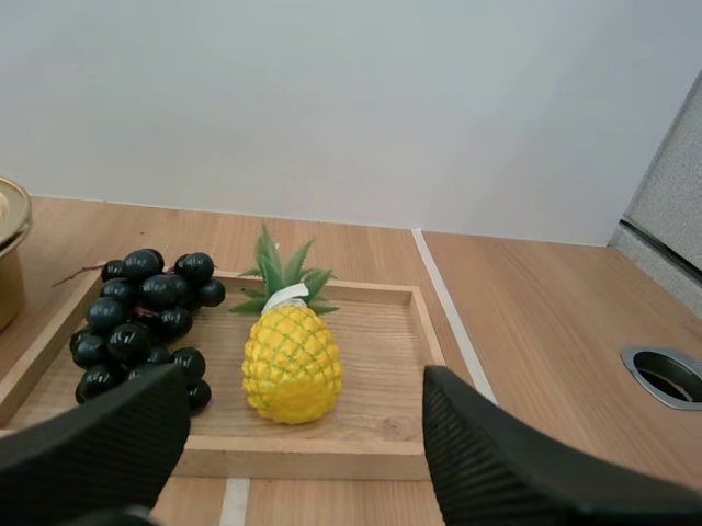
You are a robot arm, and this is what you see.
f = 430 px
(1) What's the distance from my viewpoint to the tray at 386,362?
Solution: Approximately 12.1 inches
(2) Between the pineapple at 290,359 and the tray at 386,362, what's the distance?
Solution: Approximately 4.1 inches
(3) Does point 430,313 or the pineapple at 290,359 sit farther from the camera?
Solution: Point 430,313
